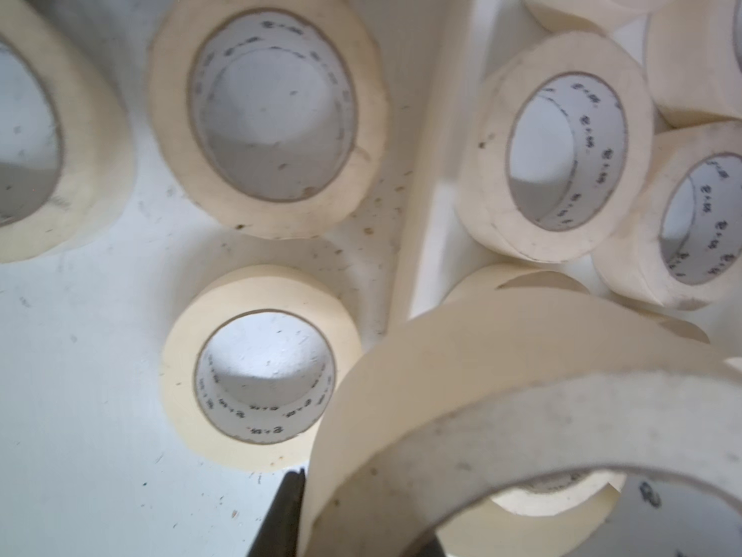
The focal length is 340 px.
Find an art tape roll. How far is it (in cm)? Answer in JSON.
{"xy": [271, 103], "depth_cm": 19.3}
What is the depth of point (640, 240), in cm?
21.7
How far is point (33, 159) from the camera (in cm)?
17.8
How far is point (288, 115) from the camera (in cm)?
19.6
